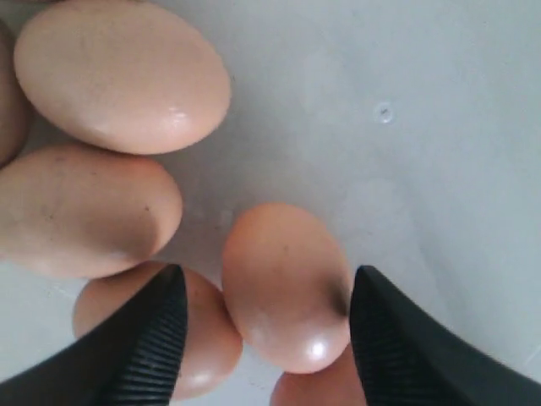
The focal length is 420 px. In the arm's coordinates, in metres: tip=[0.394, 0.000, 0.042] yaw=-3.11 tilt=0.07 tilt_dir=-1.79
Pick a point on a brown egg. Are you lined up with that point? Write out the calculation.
Brown egg: pixel (286, 279)
Spot straight below the gripper: (267, 296)
Error right in the image ≈ 0.005 m
Error up in the image ≈ 0.006 m
Image right, in the arm's axes = (cos(yaw), sin(yaw)) = (cos(-3.11), sin(-3.11)) = (-1.000, -0.032)
Image up, in the arm's axes = (-sin(yaw), cos(yaw)) = (0.032, -1.000)
Move = error right × image right + error up × image up = 0.005 × (-1.000, -0.032) + 0.006 × (0.032, -1.000) = (-0.005, -0.006) m
Goal = tip + move = (0.394, 0.000) + (-0.005, -0.006) = (0.389, -0.006) m
Distance to move = √((-0.005)² + (-0.006)²) = 0.008 m
Lined up (within 0.02 m)? 0.008 < 0.02, so yes
